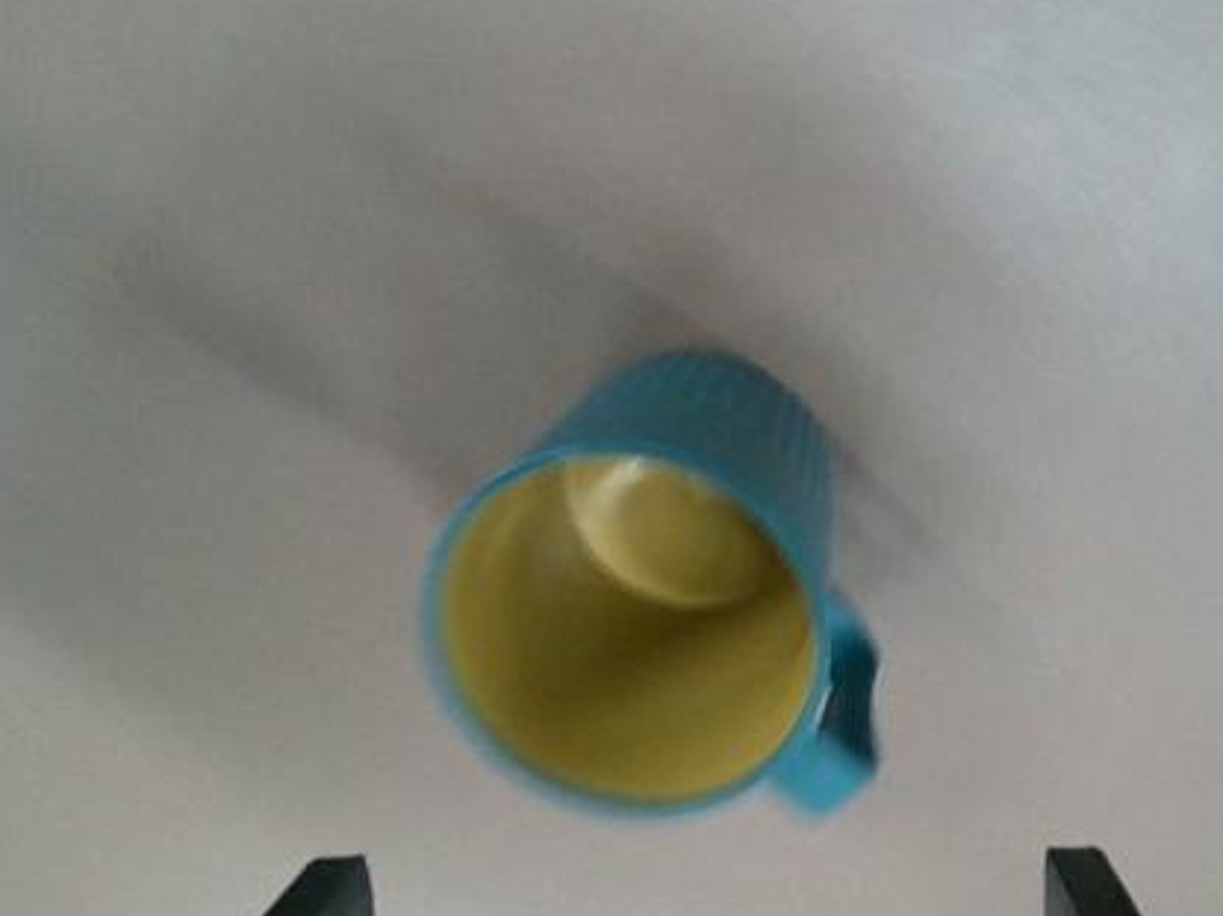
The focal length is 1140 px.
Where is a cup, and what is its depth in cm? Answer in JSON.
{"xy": [643, 640], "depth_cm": 29.9}
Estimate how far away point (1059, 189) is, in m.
0.279
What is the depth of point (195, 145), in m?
0.295
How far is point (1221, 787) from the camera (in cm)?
32.5
